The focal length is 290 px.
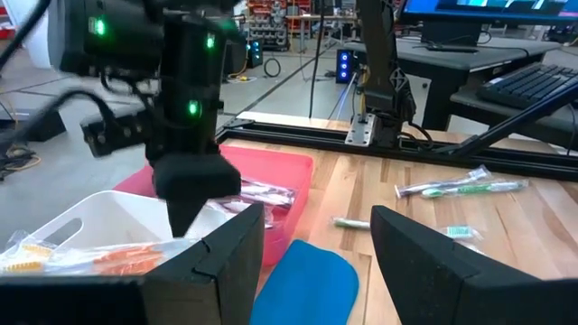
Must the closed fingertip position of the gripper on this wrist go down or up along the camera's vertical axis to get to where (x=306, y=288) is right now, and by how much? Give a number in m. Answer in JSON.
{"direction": "down", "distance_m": 0.123}

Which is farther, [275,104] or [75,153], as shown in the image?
[275,104]

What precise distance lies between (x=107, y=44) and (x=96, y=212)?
254 millimetres

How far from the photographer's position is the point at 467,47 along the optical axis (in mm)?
929

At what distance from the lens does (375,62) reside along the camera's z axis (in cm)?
50.5

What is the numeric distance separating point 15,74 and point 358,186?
576.0 centimetres

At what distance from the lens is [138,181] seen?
44.6 cm

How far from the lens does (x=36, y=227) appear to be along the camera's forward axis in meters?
1.690

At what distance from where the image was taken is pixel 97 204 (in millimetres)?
366

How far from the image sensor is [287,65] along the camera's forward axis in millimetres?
5042

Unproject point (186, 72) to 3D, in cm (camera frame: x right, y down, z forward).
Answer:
(-8.4, -7.4, 23.3)

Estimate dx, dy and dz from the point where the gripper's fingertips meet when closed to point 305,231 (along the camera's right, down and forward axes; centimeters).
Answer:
(1.0, 7.6, 31.1)

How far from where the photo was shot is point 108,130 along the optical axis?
228 mm

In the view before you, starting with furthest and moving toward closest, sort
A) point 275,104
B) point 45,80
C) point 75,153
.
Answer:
point 45,80 → point 275,104 → point 75,153

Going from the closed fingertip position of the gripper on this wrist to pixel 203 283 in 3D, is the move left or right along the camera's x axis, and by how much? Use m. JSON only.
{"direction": "left", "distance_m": 0.026}

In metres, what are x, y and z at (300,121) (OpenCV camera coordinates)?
(0.023, -0.116, 0.781)

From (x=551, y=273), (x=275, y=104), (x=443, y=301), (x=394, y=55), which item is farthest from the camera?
(x=275, y=104)

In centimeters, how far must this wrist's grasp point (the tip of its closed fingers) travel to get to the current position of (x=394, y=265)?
3.2

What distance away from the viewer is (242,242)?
7.6 centimetres

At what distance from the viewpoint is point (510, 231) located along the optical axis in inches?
16.36

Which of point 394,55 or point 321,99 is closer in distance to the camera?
point 394,55

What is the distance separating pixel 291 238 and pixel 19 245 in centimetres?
29.6

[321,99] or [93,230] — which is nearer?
[93,230]

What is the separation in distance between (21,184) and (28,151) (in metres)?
0.594

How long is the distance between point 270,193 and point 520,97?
1.992 feet

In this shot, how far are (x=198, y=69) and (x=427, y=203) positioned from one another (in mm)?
405

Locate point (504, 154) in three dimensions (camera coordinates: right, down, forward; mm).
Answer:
(427, -21, 582)
